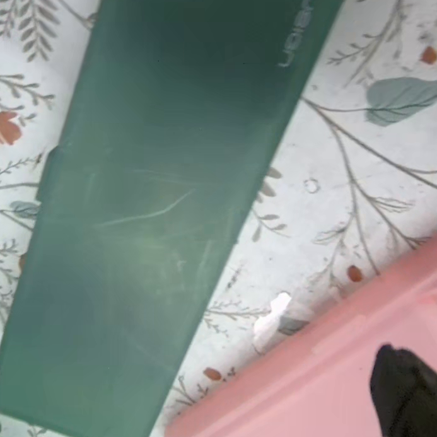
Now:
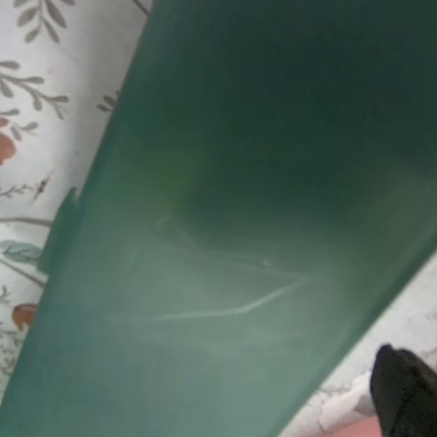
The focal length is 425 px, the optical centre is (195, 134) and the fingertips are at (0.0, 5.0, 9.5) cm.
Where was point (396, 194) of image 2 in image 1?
[239, 125]
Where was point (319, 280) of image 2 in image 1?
[206, 187]
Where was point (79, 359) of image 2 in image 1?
[62, 260]
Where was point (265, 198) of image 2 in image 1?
[164, 132]
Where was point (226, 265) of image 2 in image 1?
[147, 179]
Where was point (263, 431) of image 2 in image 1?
[190, 312]
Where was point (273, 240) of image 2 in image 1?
[175, 162]
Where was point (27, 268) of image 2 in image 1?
[29, 223]
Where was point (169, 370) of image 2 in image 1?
[119, 261]
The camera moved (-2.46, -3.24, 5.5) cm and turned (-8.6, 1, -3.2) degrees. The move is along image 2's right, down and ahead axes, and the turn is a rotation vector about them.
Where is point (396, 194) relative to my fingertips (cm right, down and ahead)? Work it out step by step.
Same point in image 1: (239, 125)
Lens distortion: small
Corrected for the turn = (239, 125) rotated by (8.6, -1, 3.2) degrees = (234, 63)
Parallax in x = 234 − 396 = -162 px
Pixels from centre = 234 − 195 = 39 px
Depth = (focal length × move right − pixels from centre × move ahead) / parallax = (425 × (-2.46) − 39 × 5.5) / (-162) = (-1045.5 − 214.5) / (-162) = -1260 / (-162) = 7.8 cm
Right of the camera = (x − centre x) × depth / focal length = (396 − 195) × 7.8 / 425 = 3.7 cm
Down from the camera = (y − centre y) × depth / focal length = (194 − 134) × 7.8 / 425 = 1.1 cm
Offset = (right, down, depth) − fingertips = (3.7, 1.1, 7.8) − (0.0, 5.0, 9.5) = (3.7, -3.9, -1.7) cm
Between the fingers? no
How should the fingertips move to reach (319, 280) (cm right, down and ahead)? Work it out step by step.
Same point in image 1: (206, 187)
Lens distortion: small
Corrected for the turn = (206, 187) rotated by (8.6, -1, 3.2) degrees = (197, 123)
Parallax in y = 123 − 280 = -157 px
Pixels from centre = 123 − 134 = -11 px
Depth = (focal length × move down − pixels from centre × move ahead) / parallax = (425 × (-3.24) − (-11) × 5.5) / (-157) = (-1377 − (-60.5)) / (-157) = -1316.5 / (-157) = 8.4 cm
Right of the camera ≈ 2.5 cm
Down from the camera ≈ 2.7 cm
Offset = (right, down, depth) − fingertips = (2.5, 2.7, 8.4) − (0.0, 5.0, 9.5) = (2.5, -2.3, -1.1) cm
Between the fingers? no
